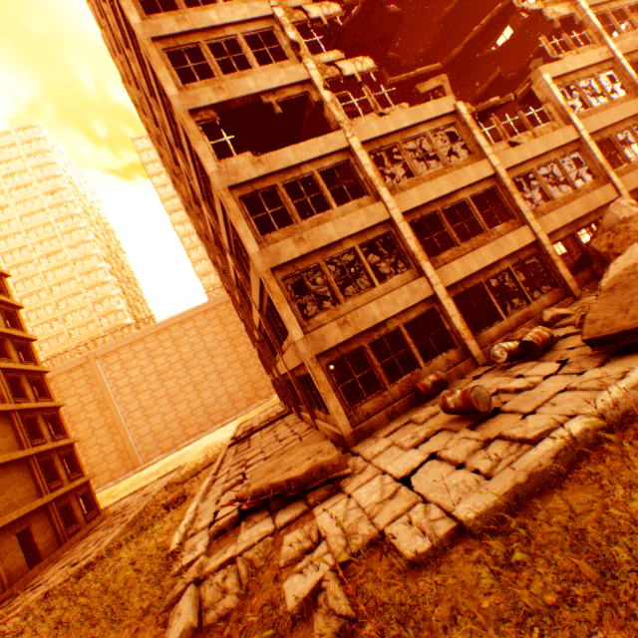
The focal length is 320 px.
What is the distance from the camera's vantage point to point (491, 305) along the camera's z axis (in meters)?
11.2

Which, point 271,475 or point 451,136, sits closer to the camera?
point 271,475

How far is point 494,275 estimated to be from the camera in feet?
37.8

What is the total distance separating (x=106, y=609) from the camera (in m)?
7.04

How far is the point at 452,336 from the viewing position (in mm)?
10625

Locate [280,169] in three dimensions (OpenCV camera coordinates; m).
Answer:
(-1.28, -4.97, 10.64)

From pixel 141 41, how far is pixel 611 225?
17371 millimetres

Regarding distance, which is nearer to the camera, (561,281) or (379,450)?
(379,450)

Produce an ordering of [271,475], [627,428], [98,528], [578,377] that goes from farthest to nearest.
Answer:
[98,528], [271,475], [578,377], [627,428]

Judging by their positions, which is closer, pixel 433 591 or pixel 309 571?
pixel 433 591

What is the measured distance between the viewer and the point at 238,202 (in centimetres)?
1023

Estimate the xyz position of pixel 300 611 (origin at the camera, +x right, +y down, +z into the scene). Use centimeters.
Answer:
(-25, 396, 432)

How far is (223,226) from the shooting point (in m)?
12.6

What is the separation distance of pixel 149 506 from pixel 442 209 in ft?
72.7

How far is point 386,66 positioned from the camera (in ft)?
72.0

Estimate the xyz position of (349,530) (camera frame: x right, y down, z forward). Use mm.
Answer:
(482, 3359, 5059)

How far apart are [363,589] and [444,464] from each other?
2.63 metres

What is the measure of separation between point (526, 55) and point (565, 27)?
22.2 feet

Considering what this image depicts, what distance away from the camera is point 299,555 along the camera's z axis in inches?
214

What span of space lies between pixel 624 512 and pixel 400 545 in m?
2.43

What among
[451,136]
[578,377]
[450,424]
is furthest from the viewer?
[451,136]

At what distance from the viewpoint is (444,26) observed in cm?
2130

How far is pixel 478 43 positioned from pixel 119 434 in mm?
58715
